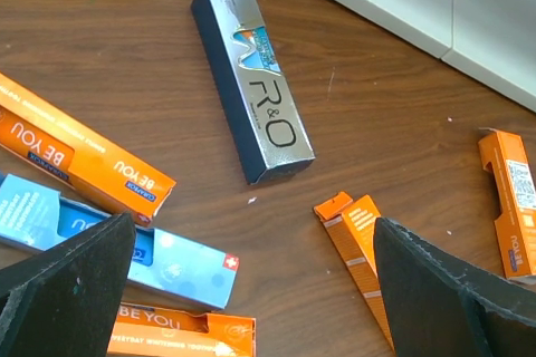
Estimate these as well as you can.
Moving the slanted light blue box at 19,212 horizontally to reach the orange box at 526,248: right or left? right
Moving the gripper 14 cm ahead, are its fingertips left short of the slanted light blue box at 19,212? No
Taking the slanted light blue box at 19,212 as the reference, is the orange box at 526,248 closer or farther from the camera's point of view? farther
